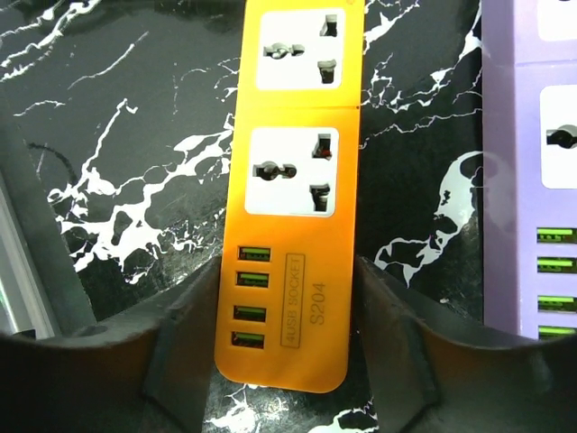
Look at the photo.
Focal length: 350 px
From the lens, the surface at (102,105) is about 0.189 meters away.
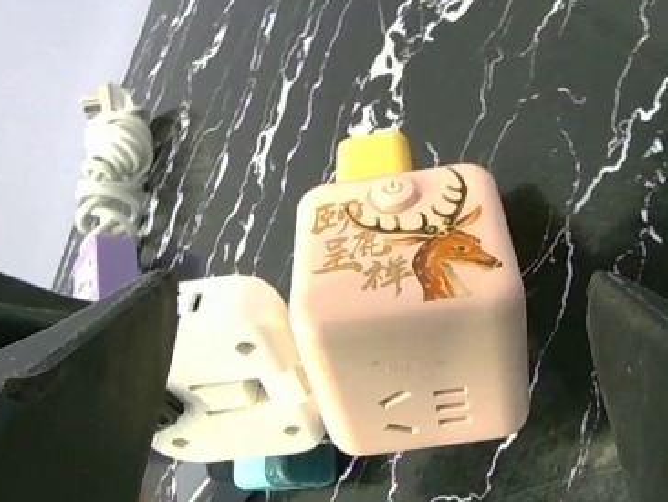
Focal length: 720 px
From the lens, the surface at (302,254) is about 0.186 meters away.
